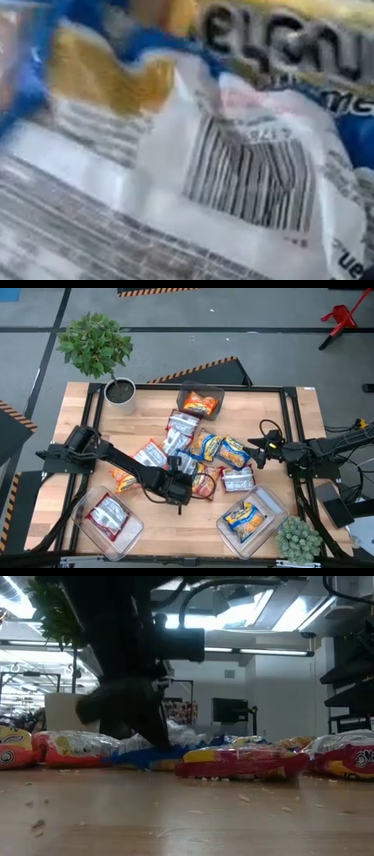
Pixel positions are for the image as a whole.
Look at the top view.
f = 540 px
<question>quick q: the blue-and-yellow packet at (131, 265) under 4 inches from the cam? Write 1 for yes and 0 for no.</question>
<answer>0</answer>
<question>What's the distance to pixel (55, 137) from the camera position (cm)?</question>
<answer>~15.9 centimeters.</answer>
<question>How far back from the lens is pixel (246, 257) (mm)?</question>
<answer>~127 millimeters.</answer>
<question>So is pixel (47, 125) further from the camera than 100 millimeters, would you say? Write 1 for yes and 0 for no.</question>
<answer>1</answer>
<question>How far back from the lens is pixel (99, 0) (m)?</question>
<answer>~0.170 meters.</answer>
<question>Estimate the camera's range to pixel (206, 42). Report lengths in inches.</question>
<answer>~6.1 inches.</answer>
